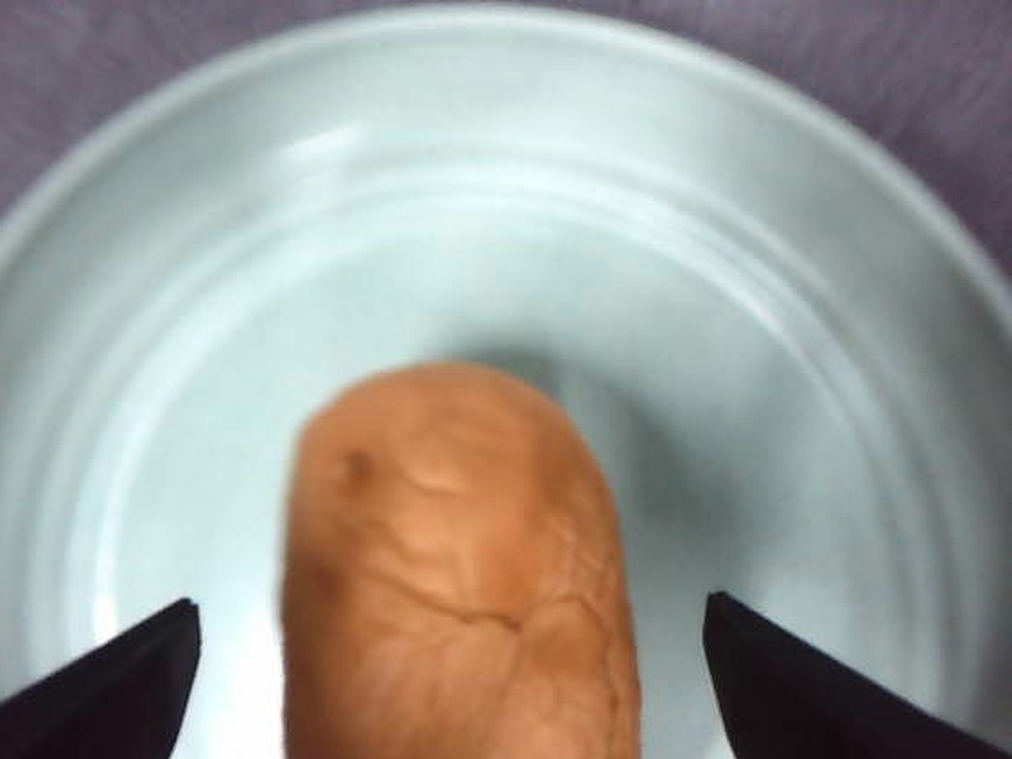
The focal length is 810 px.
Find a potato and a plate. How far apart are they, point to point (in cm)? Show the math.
Potato: at (463, 691), depth ≈ 9.8 cm
Plate: at (584, 205), depth ≈ 13.9 cm
Offset across the image ≈ 7.3 cm
Depth offset = 13.9 - 9.8 = 4.1 cm
Straight-line distance = √(offset across the image² + depth offset²) = √(7.3² + 4.1²) = 8.4 cm
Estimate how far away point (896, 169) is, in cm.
11.9
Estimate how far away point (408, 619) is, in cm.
9.9
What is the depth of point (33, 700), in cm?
9.1
